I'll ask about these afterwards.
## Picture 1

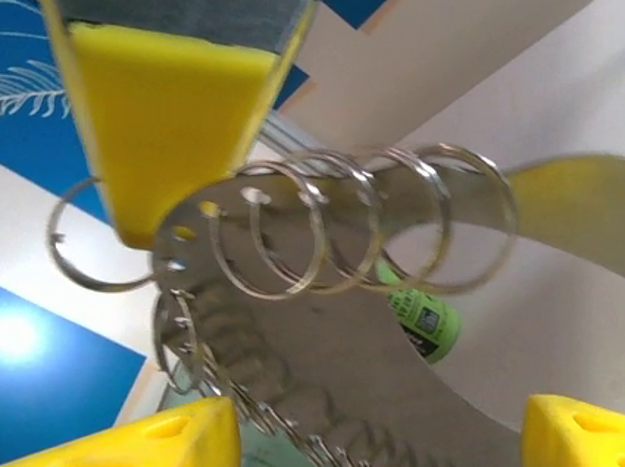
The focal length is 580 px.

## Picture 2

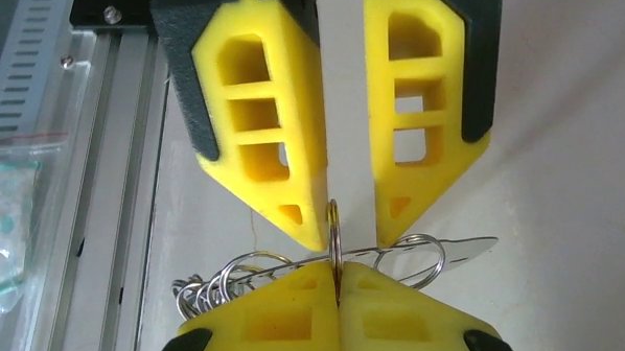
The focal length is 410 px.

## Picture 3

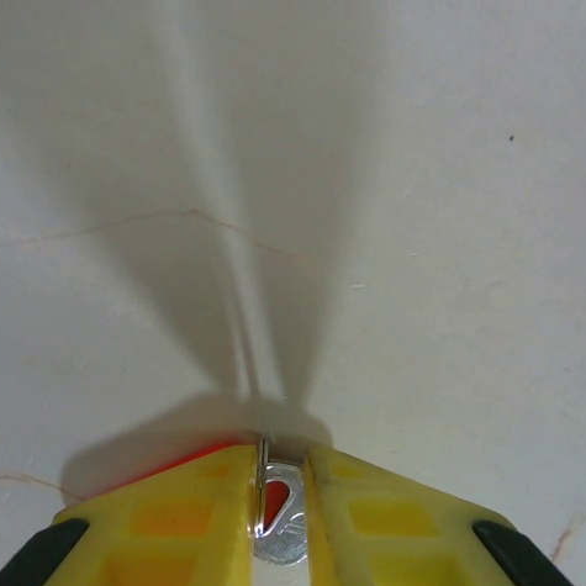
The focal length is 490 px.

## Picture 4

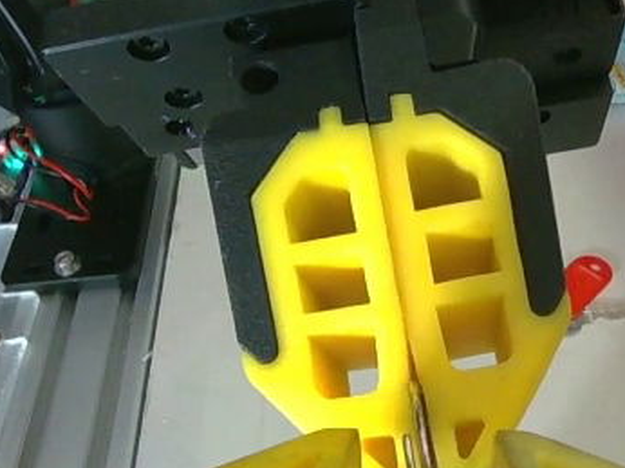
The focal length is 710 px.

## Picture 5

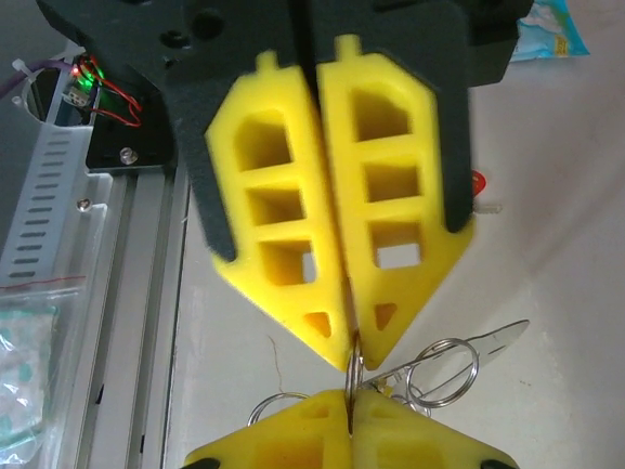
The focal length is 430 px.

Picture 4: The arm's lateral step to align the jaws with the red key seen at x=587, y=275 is 8.4 centimetres to the right.
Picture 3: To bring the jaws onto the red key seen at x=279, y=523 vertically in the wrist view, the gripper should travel 1.6 centimetres down.
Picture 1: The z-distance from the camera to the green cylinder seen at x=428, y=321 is 44.0 centimetres.
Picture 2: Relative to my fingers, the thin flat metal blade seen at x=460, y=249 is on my right.
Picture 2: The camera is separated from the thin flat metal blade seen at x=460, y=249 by 28.0 centimetres.
